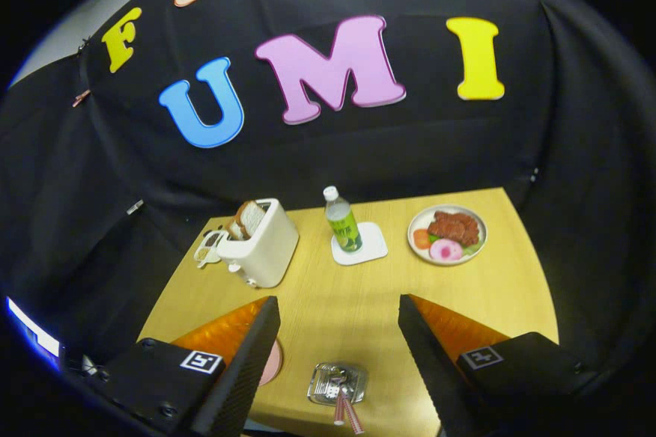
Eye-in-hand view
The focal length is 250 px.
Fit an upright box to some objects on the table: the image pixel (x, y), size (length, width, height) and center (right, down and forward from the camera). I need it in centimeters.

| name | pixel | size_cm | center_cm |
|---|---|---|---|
| plate of food | [442, 234] | [19.8, 19.4, 3.8] | [29.2, 4.3, 55.7] |

